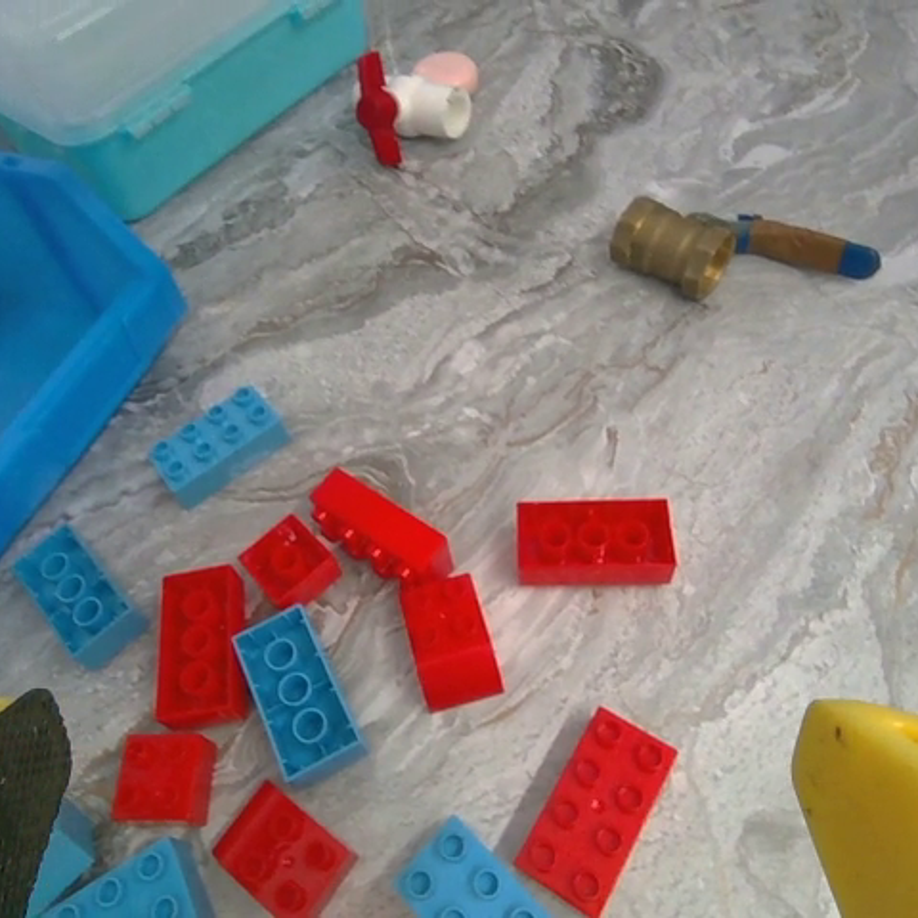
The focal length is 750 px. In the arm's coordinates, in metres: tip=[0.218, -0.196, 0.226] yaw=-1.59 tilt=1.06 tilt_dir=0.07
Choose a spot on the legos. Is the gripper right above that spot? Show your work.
Legos: at (597, 540)
Going straight down, the gripper lands at: (514, 891)
Offset right in the picture ≈ 0.044 m
Offset up in the picture ≈ 0.129 m
Picture right, in the arm's axes = (cos(yaw), sin(yaw)) = (cos(-1.59), sin(-1.59)) = (-0.019, -1.000)
Picture up, in the arm's axes = (-sin(yaw), cos(yaw)) = (1.000, -0.019)
Move = offset right × picture right + offset up × picture up = 0.044 × (-0.019, -1.000) + 0.129 × (1.000, -0.019) = (0.128, -0.046) m
New position = tip + move = (0.218, -0.196) + (0.128, -0.046) = (0.346, -0.242) m
Length of the move = √(0.128² + (-0.046)²) = 0.136 m
Lined up (within 0.02 m)? 0.136 ≥ 0.02, so no
